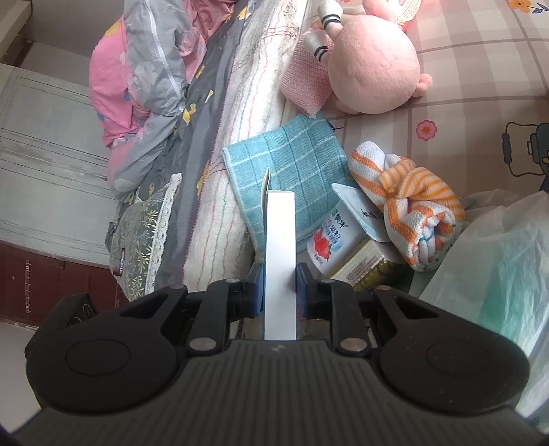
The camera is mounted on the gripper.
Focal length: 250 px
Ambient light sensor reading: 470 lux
Operator: Let me know the depth of the orange-and-white striped towel at (412, 213). In millimetres, please. Number only.
Robot: 143
Operator: How far from the turquoise checked cloth at (292, 172) is the chequered bed sheet at (480, 86) (millimetres)? Number only.
Robot: 239
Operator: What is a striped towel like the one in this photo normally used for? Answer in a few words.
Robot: Drying or wiping things
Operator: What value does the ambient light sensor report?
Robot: The ambient light sensor reports 470 lux.
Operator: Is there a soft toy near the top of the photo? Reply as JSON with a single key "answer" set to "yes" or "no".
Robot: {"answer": "yes"}
Operator: Distance, the pink plush toy at (371, 65) to point (341, 16) (millimetres)? Number only.
Robot: 96
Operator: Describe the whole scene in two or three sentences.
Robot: The view looks down on a bed with a checked sheet, where a soft toy, some folded cloths, a few packets and a pale plastic bag are lying. Dark gripper parts fill the bottom of the picture, with a white strip standing upright between them. Bundled bedding and the floor can be seen on the left.
